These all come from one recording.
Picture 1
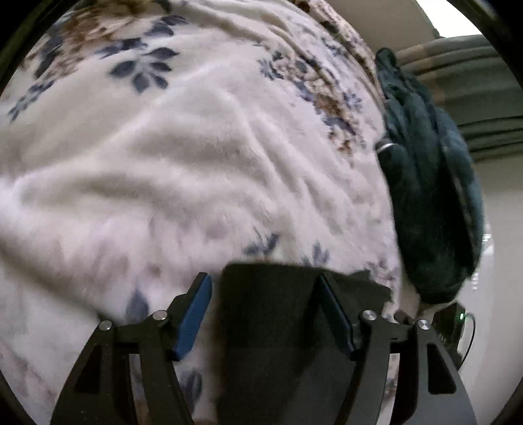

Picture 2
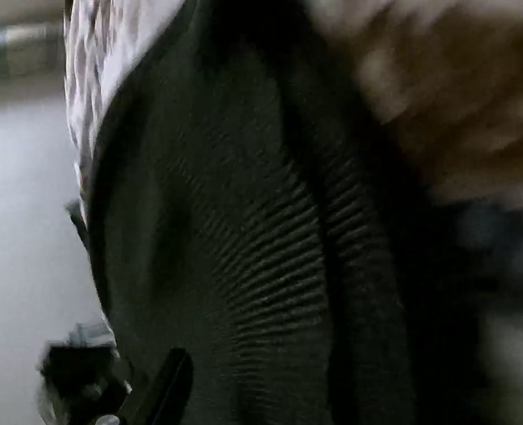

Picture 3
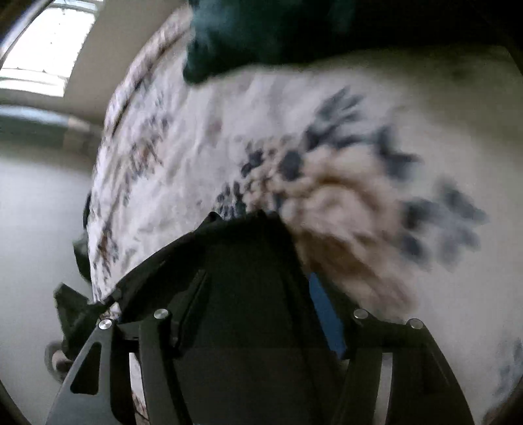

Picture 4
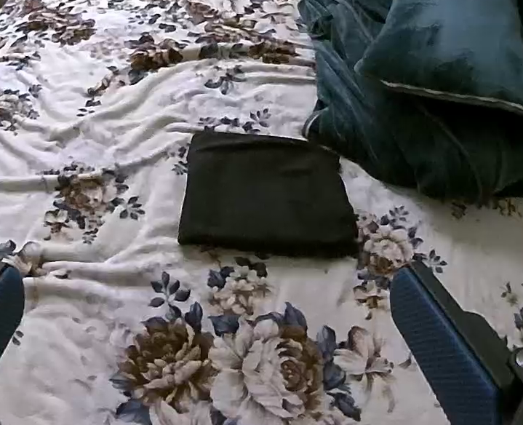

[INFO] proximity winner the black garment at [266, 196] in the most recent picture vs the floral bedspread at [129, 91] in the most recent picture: The black garment.
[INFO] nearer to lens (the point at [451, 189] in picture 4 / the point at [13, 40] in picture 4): The point at [451, 189] in picture 4.
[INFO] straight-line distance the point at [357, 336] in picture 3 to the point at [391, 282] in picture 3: 7.7 centimetres.
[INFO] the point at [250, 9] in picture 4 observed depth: 117.7 centimetres.
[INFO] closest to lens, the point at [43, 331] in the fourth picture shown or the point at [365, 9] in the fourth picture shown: The point at [43, 331] in the fourth picture shown.
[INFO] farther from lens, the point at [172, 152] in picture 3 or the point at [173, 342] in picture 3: The point at [172, 152] in picture 3.
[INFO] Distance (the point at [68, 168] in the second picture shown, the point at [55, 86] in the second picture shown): 52.4 centimetres.
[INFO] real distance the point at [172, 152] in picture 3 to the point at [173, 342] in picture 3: 27.6 centimetres.
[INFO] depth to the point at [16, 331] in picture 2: 143.9 centimetres.
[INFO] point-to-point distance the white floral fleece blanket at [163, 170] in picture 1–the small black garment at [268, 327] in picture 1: 11.4 centimetres.
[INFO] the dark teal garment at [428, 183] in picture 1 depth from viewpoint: 33.5 centimetres.
